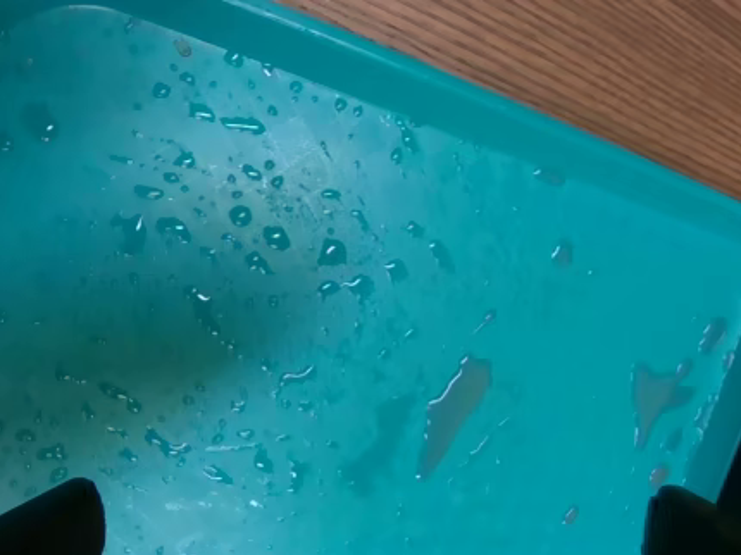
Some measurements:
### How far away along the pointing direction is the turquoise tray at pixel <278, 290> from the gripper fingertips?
11.6 cm

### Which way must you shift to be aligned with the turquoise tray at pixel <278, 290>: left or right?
left

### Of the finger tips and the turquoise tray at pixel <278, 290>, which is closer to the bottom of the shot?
the finger tips

